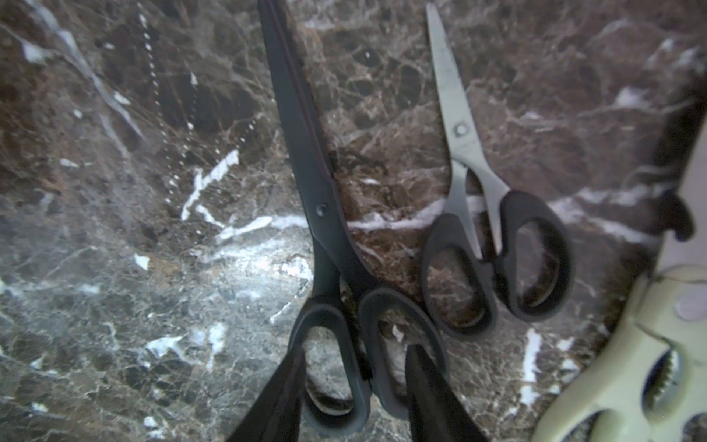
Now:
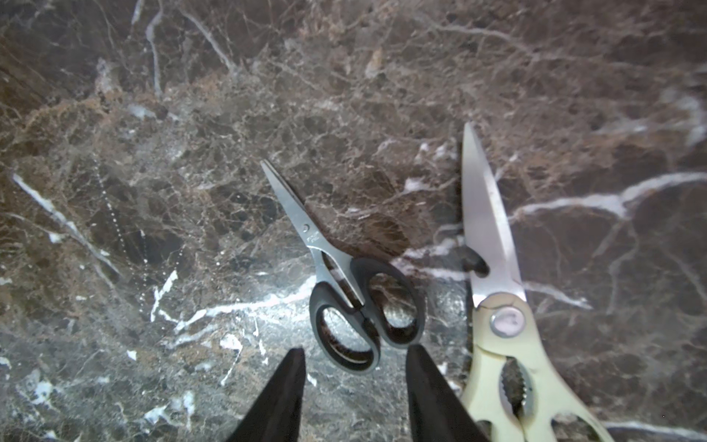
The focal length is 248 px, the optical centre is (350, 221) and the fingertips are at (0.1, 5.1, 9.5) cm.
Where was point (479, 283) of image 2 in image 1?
[674, 248]
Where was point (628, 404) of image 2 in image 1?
out of view
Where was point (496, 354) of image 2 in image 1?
[660, 337]
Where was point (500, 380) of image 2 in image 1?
[653, 367]
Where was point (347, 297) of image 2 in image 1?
[478, 241]
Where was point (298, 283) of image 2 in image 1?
[419, 206]
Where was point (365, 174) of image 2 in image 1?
[569, 66]
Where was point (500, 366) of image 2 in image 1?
[660, 351]
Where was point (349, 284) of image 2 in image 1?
[490, 221]
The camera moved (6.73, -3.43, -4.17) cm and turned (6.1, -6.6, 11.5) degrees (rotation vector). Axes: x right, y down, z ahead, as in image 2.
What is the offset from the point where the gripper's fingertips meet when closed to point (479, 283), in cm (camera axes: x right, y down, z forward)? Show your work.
Match in image 1: (674, 248)
Lens distortion: small
Without the rotation = (674, 248) rotated by (-6.1, 6.6, -11.5) degrees = (768, 201)
Parallax in x = 768 - 479 = 289 px
Pixels from centre = 768 - 350 = 418 px
Depth = (focal length * move right - pixels from centre * move ahead) / parallax = (248 * 6.73 - 418 * (-4.17)) / 289 = (1669.04 - (-1743.06)) / 289 = 3412.1 / 289 = 11.8 cm
Right of the camera ~ 6.2 cm
Down from the camera ~ 2.7 cm
From the fingertips = (right, down, depth) - fingertips = (6.2, 2.7, 11.8) - (0.1, 5.1, 9.5) = (6.1, -2.4, 2.3) cm
If I closed now, would that point be between the fingertips? no
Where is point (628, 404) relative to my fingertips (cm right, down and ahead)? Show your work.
Match in image 1: out of view, so can't triangulate
Estimated depth ~ 12.4 cm
Right of the camera ~ 14.0 cm
Down from the camera ~ 8.6 cm
From the fingertips = (right, down, depth) - fingertips = (14.0, 8.6, 12.4) - (0.1, 5.1, 9.5) = (13.9, 3.5, 2.9) cm
If I closed now, would that point be between the fingertips? no
